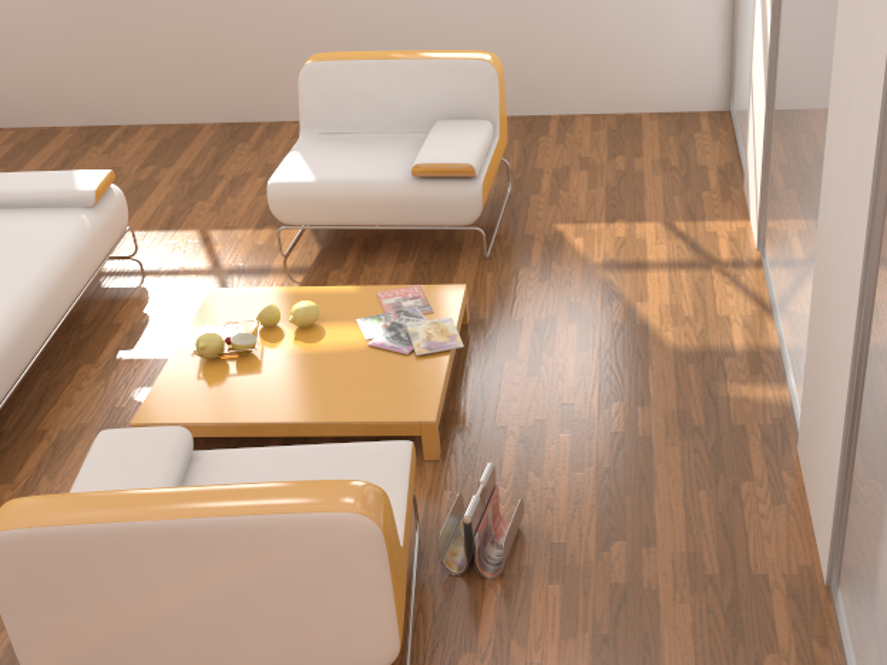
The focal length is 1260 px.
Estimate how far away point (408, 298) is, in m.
4.73
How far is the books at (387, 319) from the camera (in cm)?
459.8
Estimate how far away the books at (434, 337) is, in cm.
448.7
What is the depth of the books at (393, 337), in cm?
451.3
